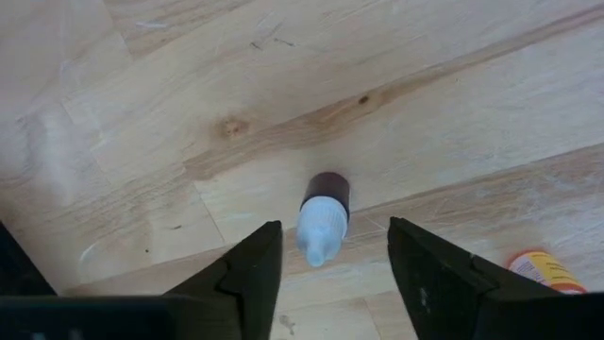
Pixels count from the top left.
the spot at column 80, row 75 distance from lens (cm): 13.8
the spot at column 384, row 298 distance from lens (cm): 15.3
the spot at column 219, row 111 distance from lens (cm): 13.3
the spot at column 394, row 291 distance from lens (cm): 15.1
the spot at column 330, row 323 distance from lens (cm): 16.6
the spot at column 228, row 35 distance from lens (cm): 12.0
